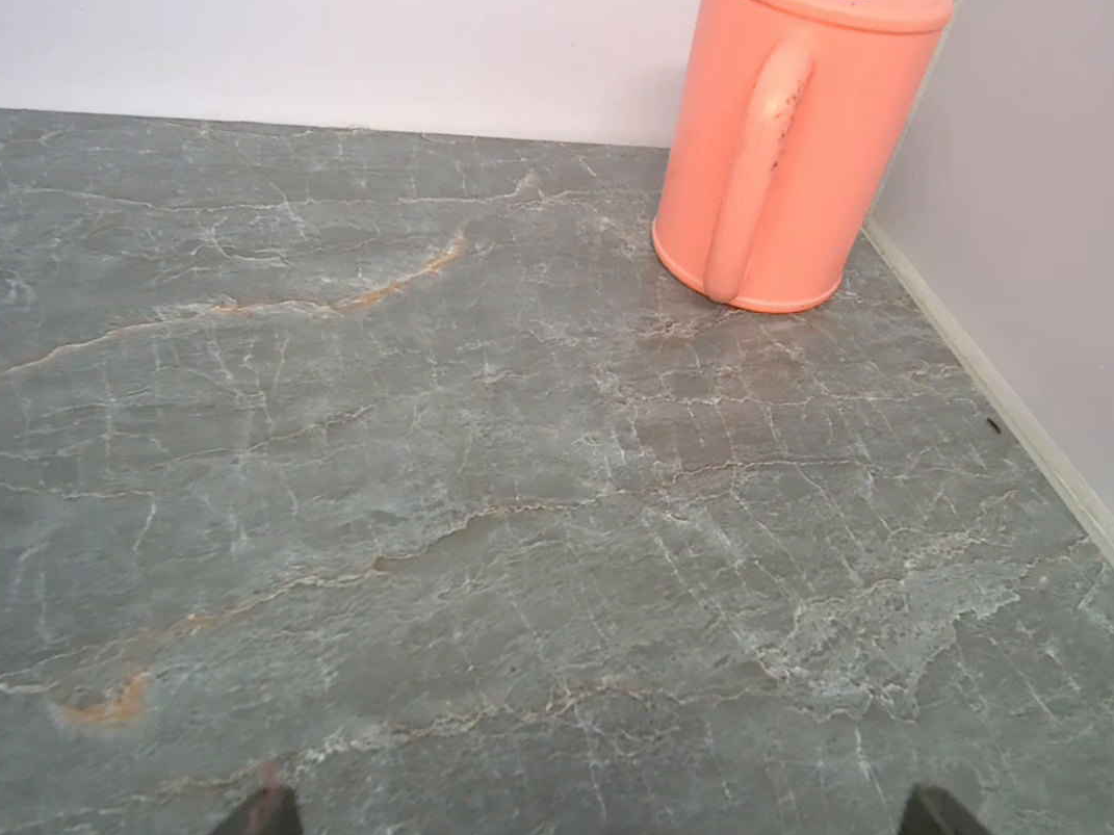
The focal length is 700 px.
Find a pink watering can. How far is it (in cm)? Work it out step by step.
Position in the image: (787, 121)
Edges: (687, 78), (905, 121)
Size in the image = √((905 − 687)² + (121 − 78)²) = 222 px
Physical size ≈ 8.7 cm
Depth = focal length × physical size ÷ size in the image = 700 × 8.7 ÷ 222 = 27.4 cm
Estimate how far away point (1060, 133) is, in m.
0.302
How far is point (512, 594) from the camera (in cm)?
20.1
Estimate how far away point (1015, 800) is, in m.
0.179
